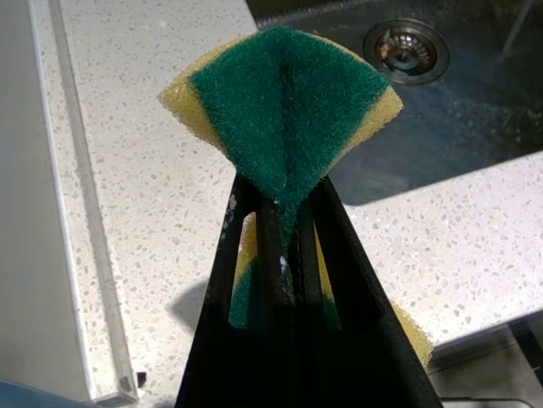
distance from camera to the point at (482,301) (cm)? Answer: Approximately 31.7 centimetres.
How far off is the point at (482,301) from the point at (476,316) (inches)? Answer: Looks like 0.4 inches.
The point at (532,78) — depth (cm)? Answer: It's 68.9 centimetres away.
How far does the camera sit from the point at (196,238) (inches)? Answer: That's 13.0 inches.
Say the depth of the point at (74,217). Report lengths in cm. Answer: The point at (74,217) sits about 29.2 centimetres away.
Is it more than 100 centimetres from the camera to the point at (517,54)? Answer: No.
